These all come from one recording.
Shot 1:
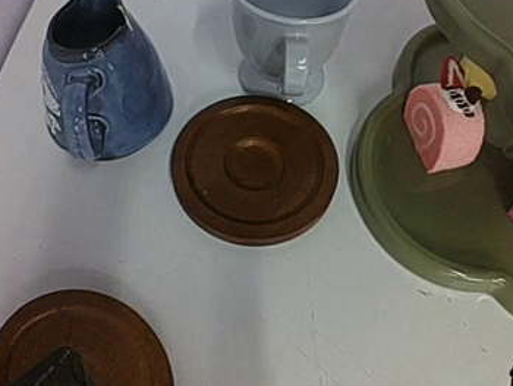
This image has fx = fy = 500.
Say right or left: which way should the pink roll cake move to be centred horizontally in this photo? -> left
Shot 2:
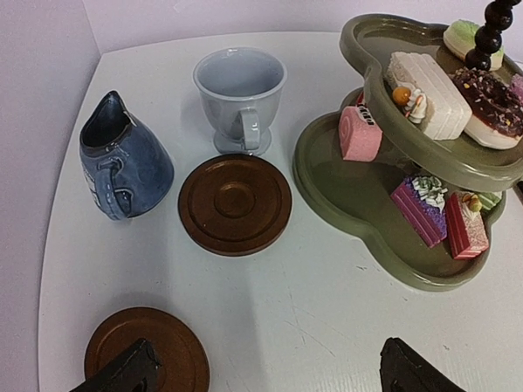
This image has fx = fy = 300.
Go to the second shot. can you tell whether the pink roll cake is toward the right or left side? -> right
